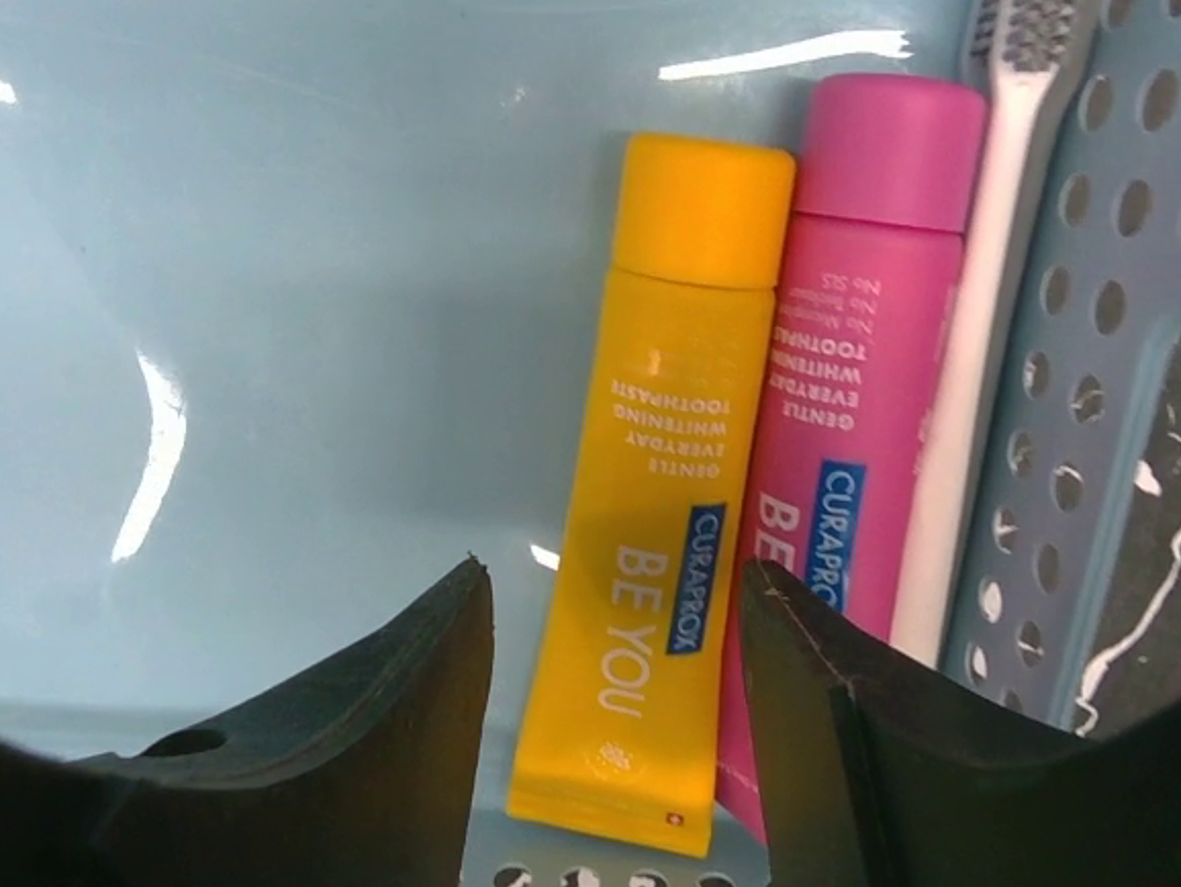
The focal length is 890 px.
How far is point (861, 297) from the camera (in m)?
0.141
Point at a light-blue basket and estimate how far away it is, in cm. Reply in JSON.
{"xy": [170, 266], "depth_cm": 16.8}
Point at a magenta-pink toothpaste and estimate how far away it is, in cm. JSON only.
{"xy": [855, 368], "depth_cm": 14.4}
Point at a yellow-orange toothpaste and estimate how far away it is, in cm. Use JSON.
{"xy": [660, 471], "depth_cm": 15.3}
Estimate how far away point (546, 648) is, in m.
0.181
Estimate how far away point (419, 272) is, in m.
0.168
